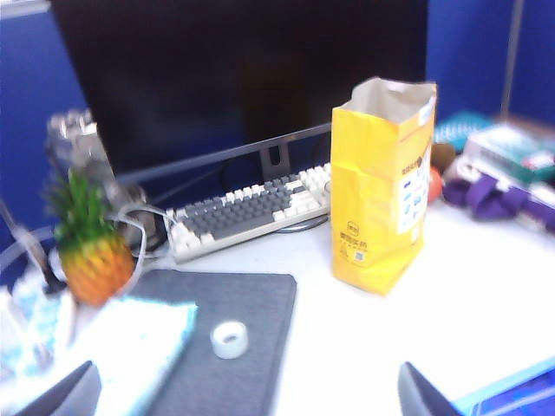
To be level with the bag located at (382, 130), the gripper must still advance 37.8 centimeters.
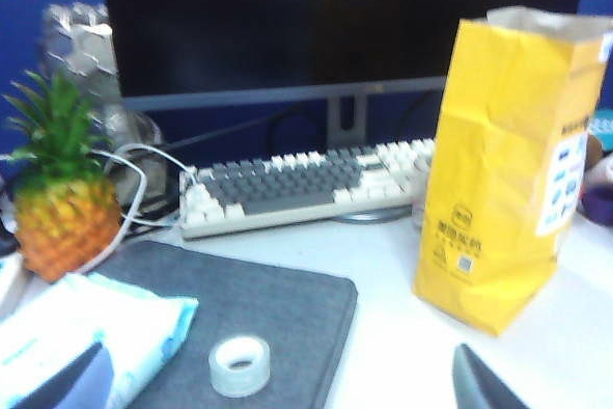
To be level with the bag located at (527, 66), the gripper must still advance 27.4 centimeters.
